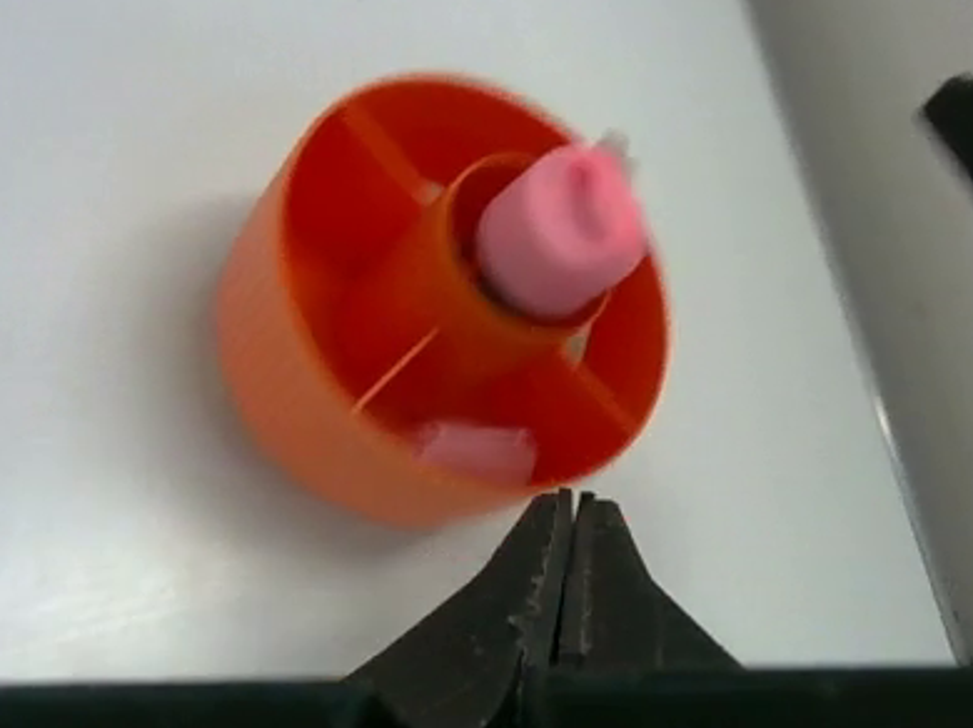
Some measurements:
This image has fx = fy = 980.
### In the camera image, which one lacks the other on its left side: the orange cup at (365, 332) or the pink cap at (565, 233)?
the orange cup

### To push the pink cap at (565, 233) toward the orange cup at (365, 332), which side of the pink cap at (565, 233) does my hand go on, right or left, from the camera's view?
right

